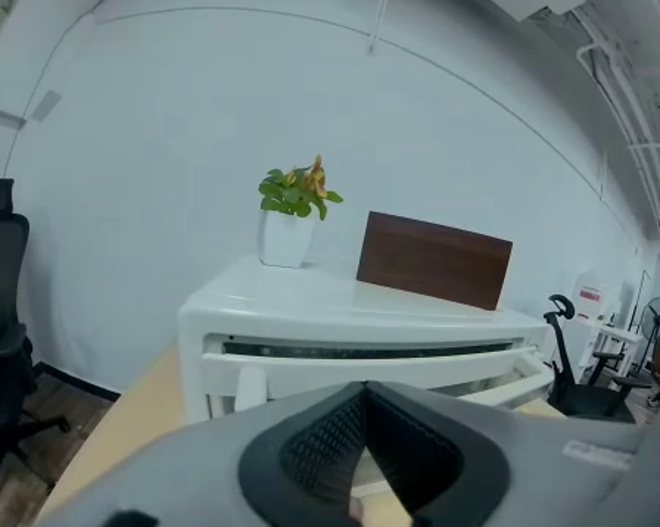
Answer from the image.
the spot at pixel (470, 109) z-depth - 0.967 metres
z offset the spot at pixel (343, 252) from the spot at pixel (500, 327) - 0.786 metres
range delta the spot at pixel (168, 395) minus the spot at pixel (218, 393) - 0.196 metres
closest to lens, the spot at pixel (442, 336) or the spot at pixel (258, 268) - the spot at pixel (442, 336)
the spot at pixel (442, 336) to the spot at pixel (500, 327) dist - 0.086 metres
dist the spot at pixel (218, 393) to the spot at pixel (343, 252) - 0.861 metres
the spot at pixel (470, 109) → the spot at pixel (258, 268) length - 1.419 metres
